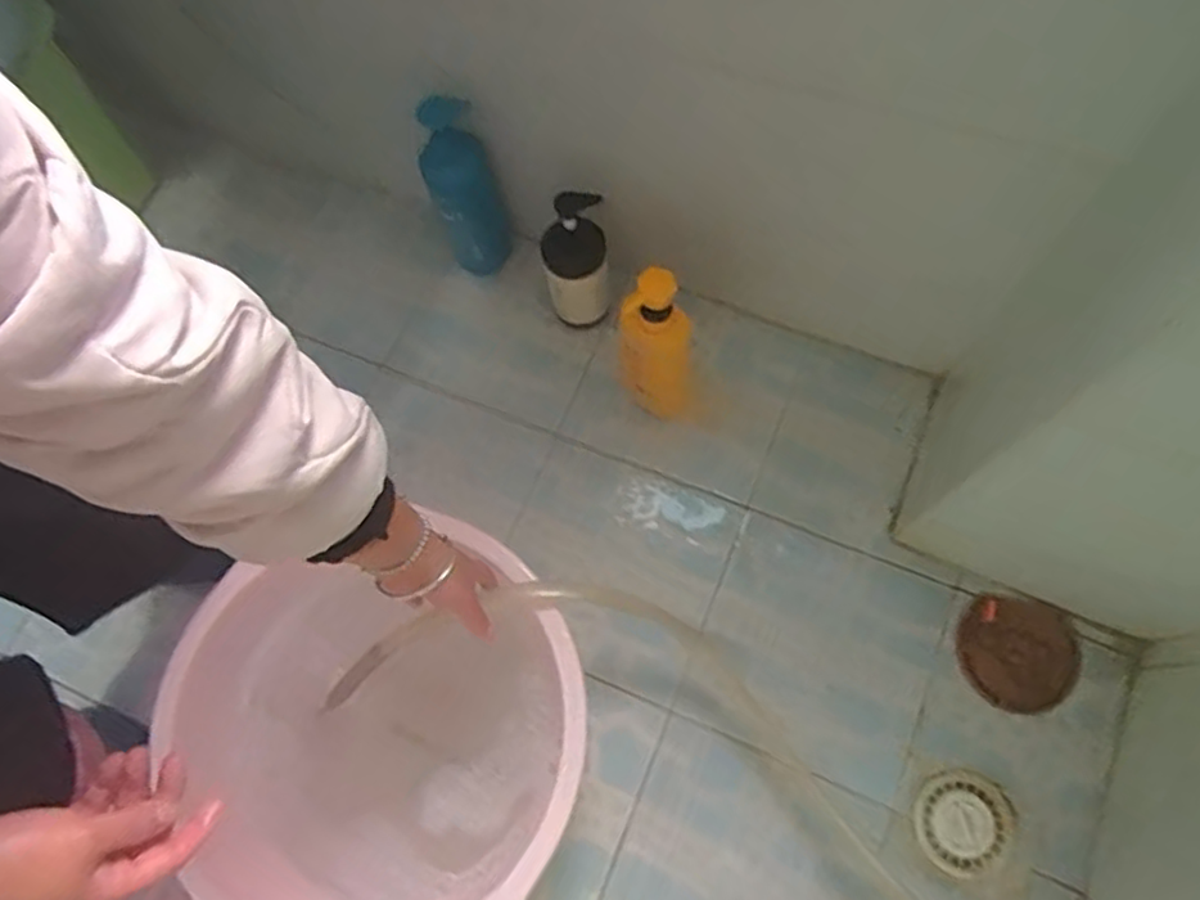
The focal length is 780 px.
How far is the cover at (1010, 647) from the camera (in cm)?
84.5
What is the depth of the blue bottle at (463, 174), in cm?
91.3
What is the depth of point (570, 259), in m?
0.873
